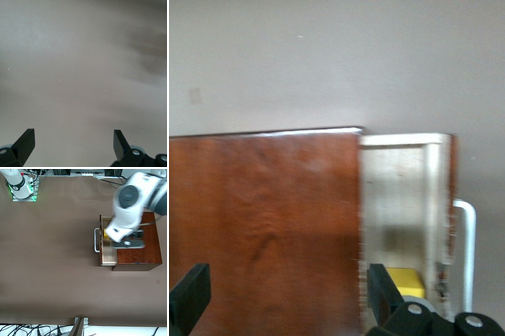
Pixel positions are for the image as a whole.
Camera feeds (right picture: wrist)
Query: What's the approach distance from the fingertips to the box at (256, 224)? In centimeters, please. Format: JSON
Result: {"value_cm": 14.0}
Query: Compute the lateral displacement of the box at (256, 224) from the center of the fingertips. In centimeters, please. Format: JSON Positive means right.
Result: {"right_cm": -4.6}
